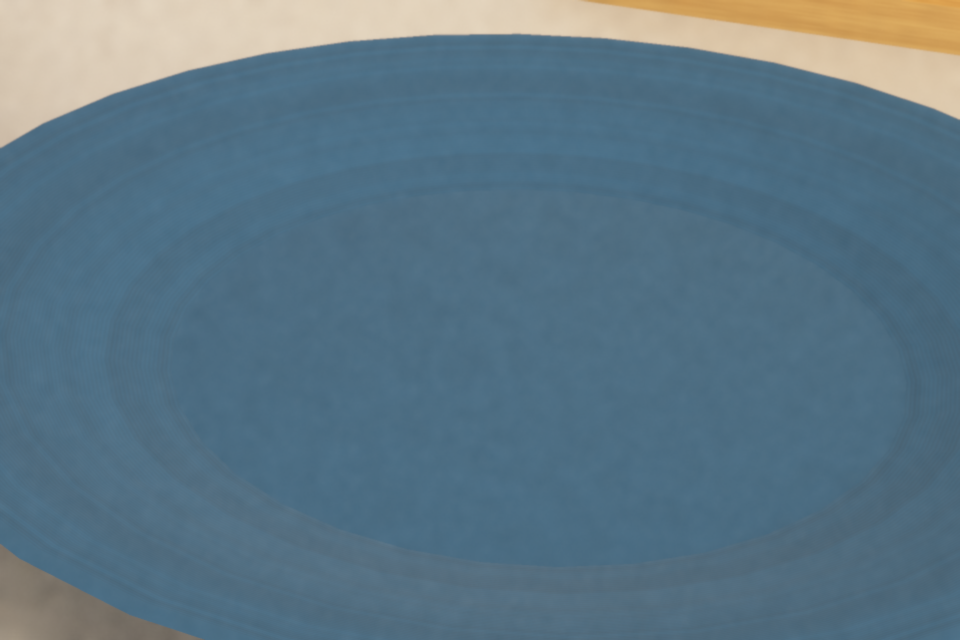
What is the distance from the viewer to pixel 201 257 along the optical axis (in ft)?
1.187

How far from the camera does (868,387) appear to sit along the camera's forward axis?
0.327 metres

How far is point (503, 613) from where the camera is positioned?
0.256 meters

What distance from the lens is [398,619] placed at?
0.816 ft

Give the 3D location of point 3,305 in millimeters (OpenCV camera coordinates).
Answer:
(-87, -3, 324)

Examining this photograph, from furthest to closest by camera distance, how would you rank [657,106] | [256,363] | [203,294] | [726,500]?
[657,106] → [203,294] → [256,363] → [726,500]

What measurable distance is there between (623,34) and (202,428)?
231mm

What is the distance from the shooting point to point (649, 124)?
1.349ft

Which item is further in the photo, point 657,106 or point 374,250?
point 657,106

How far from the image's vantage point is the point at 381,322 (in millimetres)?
344

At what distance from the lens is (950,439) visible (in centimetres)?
30.7

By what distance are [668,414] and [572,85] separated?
12.7 cm

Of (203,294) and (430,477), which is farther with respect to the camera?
(203,294)

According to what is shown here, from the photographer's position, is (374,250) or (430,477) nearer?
(430,477)

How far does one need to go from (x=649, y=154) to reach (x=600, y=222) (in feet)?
0.095

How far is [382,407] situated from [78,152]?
0.334 feet

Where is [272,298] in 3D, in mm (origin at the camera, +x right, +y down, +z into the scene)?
(-41, -4, 351)

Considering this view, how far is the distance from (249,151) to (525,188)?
0.062 meters

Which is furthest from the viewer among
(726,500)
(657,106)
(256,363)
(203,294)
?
(657,106)

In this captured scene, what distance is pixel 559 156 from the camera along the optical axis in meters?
0.405

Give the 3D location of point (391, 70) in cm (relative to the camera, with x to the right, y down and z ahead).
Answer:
(-2.1, -5.9, 42.0)

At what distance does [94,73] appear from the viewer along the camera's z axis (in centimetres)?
46.3

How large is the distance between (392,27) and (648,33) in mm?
72
